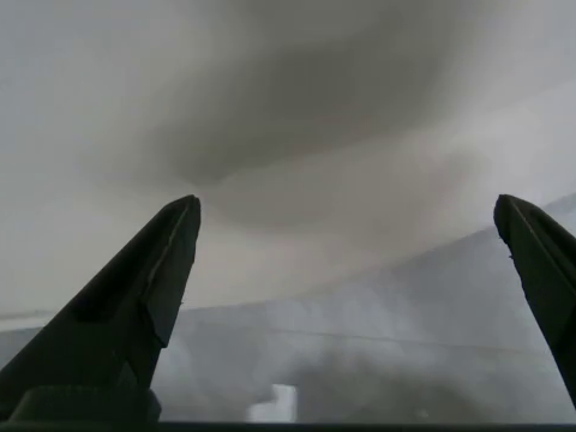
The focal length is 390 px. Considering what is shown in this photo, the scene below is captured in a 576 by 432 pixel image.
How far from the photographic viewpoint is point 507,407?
1.822ft

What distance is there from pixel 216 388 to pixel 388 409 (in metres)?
0.366

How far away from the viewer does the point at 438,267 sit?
637 millimetres

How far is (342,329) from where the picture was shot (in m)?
0.708

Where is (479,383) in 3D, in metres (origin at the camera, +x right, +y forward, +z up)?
(0.295, 0.579, -0.259)

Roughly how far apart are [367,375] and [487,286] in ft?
0.832

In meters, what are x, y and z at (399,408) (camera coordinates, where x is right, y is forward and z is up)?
(0.185, 0.634, -0.319)

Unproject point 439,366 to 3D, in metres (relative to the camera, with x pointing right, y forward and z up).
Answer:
(0.246, 0.613, -0.243)

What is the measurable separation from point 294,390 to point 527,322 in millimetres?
424

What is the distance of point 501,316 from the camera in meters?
0.580

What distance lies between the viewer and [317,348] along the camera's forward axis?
2.385 ft

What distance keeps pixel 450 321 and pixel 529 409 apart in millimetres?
162

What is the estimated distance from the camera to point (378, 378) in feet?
2.166

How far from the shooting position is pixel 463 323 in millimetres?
606

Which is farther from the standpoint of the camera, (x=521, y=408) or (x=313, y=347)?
(x=313, y=347)

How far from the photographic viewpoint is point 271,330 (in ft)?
2.565

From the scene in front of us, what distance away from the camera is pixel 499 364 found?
570 millimetres

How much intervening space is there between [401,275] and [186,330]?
0.497m

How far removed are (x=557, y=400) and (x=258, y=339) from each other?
0.517 m
